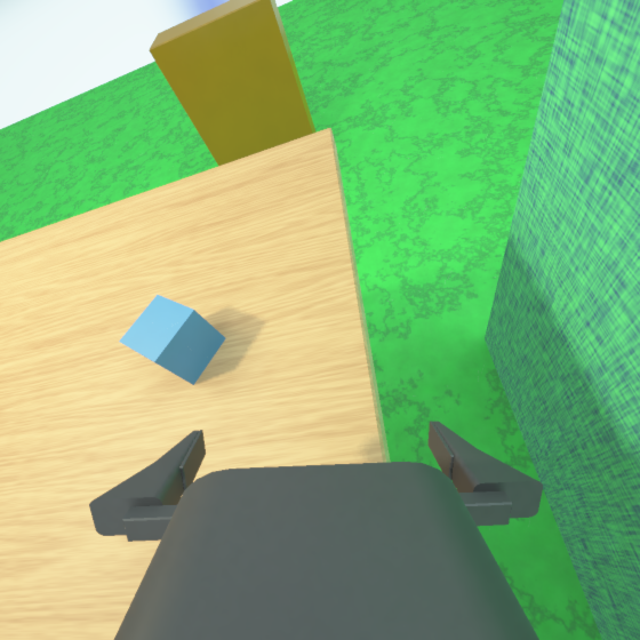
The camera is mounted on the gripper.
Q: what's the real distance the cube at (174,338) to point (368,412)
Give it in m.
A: 0.150 metres.
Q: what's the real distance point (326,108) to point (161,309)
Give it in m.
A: 2.061 metres.
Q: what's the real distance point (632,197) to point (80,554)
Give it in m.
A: 0.542 metres.
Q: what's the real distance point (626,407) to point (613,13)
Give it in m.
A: 0.396 metres.
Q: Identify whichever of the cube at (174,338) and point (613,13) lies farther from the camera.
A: Point (613,13).
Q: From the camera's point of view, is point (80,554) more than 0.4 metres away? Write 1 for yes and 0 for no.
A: 0
